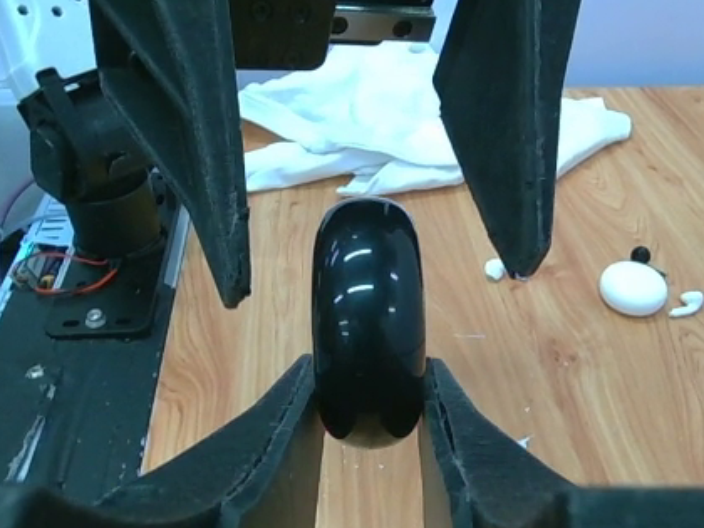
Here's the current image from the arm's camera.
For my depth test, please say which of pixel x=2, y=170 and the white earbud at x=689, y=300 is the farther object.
Pixel x=2, y=170
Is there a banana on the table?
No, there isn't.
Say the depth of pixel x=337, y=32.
18.8 cm
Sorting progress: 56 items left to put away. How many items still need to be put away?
56 items
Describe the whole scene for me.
A shiny black rounded object is in front of the camera, between dark gripper fingers, above a wood-grain table. A crumpled white cloth lies toward the back, and a few small items, including a white rounded one, sit on the right. Dark robot hardware with some wires is visible on the left.
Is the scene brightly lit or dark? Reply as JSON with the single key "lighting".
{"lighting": "brightly lit"}
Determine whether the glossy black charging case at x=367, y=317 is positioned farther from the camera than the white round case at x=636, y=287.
No
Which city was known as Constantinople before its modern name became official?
Istanbul was formerly known as Constantinople.
